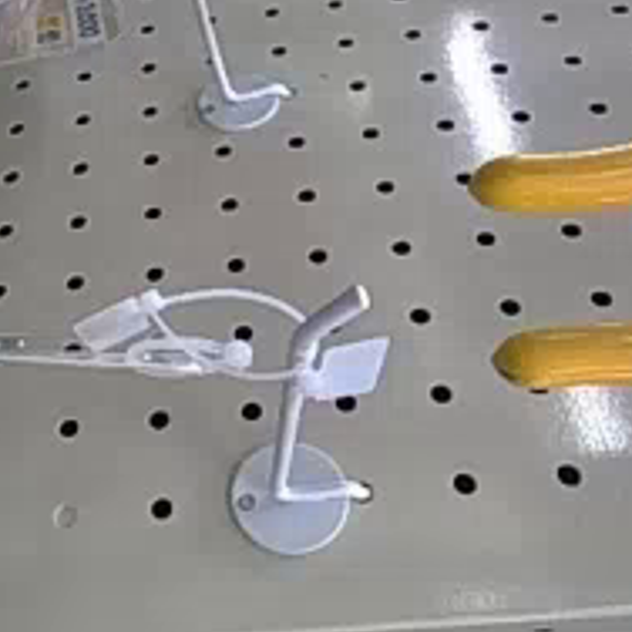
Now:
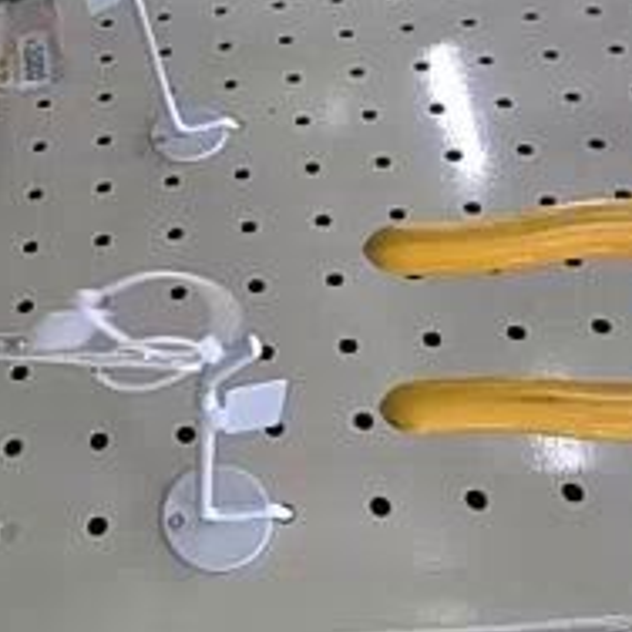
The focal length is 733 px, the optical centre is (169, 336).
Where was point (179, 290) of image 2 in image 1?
[237, 263]
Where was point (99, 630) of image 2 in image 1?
[167, 618]
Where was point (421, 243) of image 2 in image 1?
[530, 177]
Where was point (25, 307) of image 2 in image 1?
[74, 284]
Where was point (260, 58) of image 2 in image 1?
[309, 24]
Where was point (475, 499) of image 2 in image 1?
[568, 474]
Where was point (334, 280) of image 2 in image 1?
[401, 249]
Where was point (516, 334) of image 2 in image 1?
[600, 300]
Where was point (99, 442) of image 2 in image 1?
[159, 421]
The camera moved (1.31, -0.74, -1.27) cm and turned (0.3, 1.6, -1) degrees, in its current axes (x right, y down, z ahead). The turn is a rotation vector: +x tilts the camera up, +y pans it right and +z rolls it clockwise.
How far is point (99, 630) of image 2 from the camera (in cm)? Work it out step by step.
In image 1: (167, 618)
Lens distortion: small
Without the rotation = (167, 618) rotated by (-0.3, -1.6, 1) degrees = (142, 622)
Disparity in x = 142 - 99 = 43 px
Pixels from centre = 142 - 169 = -27 px
Depth = (focal length × move right - pixels from centre × move ahead) / disparity = (733 × 1.31 - (-27) × (-1.27)) / 43 = (960.23 - 34.29) / 43 = 925.94 / 43 = 21.5 cm
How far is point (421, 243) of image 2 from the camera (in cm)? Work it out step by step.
In image 1: (530, 177)
Lens distortion: small
Without the rotation = (530, 177) rotated by (-0.3, -1.6, 1) degrees = (507, 189)
Disparity in x = 507 - 421 = 86 px
Pixels from centre = 507 - 169 = 338 px
Depth = (focal length × move right - pixels from centre × move ahead) / disparity = (733 × 1.31 - 338 × (-1.27)) / 86 = (960.23 - (-429.26)) / 86 = 1389.49 / 86 = 16.2 cm
